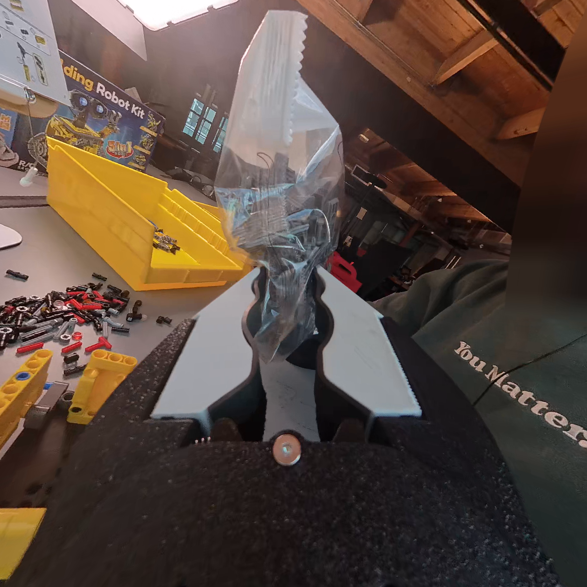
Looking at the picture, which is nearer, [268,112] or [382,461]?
[382,461]

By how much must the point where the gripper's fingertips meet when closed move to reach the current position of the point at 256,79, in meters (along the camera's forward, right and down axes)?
(-0.055, -0.015, -0.071)

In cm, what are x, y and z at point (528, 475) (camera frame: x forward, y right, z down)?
(18.1, 17.3, 13.3)

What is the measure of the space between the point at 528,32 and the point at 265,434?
11.465 ft

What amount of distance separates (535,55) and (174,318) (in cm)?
352.3

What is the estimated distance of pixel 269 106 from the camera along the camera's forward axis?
0.10m

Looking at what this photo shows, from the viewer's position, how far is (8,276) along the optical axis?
25.5cm

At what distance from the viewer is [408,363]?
77 mm

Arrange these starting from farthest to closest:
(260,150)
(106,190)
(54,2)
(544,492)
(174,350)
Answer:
1. (54,2)
2. (106,190)
3. (544,492)
4. (260,150)
5. (174,350)

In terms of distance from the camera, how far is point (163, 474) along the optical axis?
1.89 inches

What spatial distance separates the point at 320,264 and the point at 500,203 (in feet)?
17.27

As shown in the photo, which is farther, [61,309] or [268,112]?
[61,309]

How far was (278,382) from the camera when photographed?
33.7cm

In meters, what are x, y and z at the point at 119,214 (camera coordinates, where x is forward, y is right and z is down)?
(0.327, -0.232, -0.105)

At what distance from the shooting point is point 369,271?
1412 mm

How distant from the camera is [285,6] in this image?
316.6 centimetres

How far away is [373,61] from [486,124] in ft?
6.05

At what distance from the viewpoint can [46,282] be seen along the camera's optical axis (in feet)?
0.90

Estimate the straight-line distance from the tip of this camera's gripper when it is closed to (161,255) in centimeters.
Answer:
40.7

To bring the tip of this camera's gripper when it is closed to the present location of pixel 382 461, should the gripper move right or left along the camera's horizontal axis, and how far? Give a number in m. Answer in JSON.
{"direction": "right", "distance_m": 0.018}

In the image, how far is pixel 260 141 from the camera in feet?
0.34

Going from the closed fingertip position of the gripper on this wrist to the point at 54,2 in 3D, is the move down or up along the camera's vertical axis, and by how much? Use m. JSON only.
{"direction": "up", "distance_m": 0.486}

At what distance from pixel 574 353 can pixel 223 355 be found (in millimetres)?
285

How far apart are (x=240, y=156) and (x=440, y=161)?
4.66 metres

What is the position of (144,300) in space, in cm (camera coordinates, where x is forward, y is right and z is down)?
(33.6, -20.4, 0.9)

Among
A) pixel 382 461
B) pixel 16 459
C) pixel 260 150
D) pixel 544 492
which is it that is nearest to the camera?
pixel 382 461

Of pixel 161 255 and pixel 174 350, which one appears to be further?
pixel 161 255
